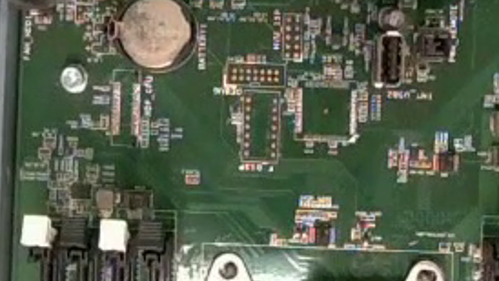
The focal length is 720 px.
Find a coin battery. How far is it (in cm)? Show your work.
Pixel: (153, 31)
Endpoints: (129, 5), (182, 58)
Apparent size = sqrt((182 - 129)^2 + (58 - 5)^2) = 75 px
Physical size ≈ 2.1 cm
Depth = focal length * physical size / apparent size = 720 * 2.1 / 75 = 20.2 cm
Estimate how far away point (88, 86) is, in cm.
20.6
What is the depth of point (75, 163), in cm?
20.6
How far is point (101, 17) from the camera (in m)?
0.206
